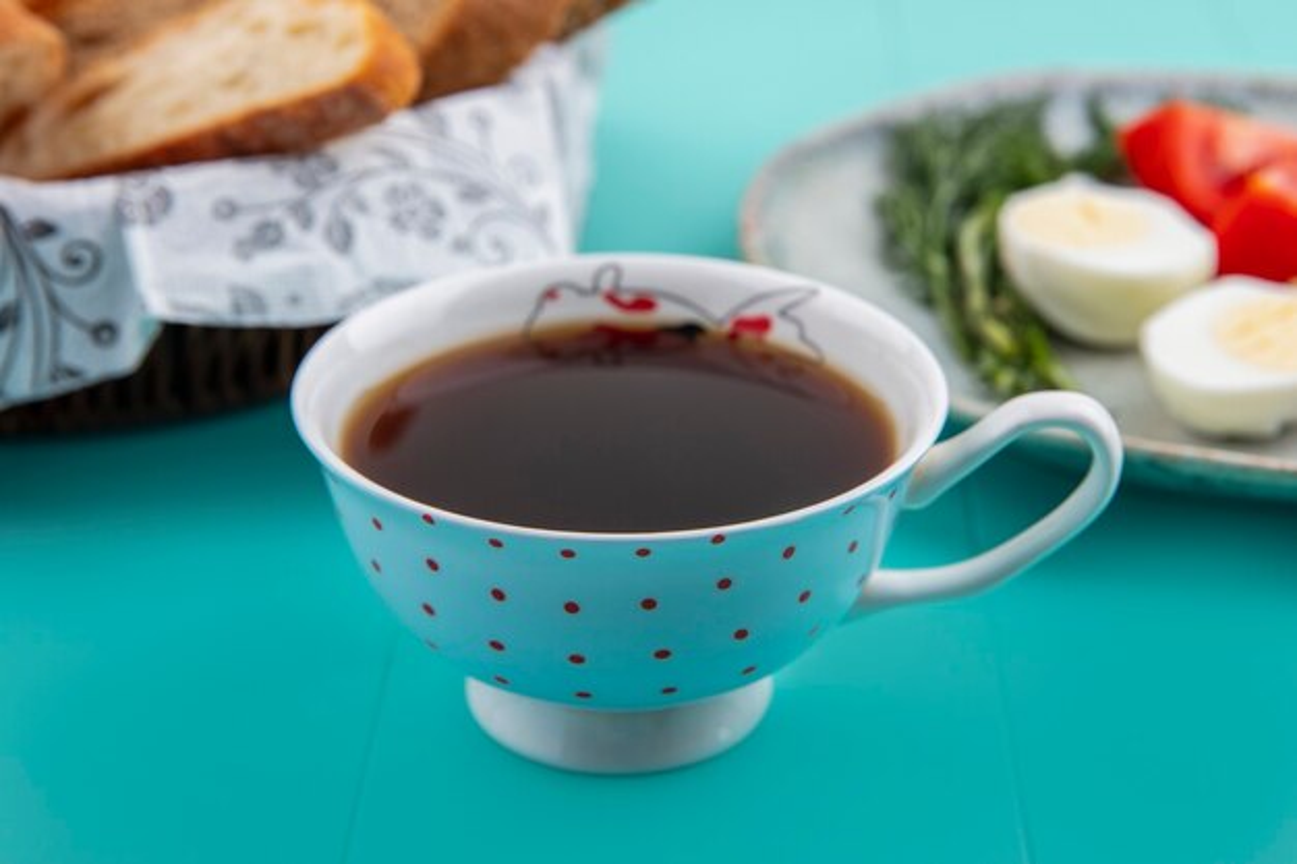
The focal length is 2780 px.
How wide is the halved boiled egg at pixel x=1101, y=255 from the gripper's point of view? Around 4.5cm across.
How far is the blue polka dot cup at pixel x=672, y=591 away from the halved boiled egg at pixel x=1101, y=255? Close to 20.5cm.
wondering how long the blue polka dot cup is It's about 11.6cm long.
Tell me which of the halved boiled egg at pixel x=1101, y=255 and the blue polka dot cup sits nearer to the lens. The closer one is the blue polka dot cup.
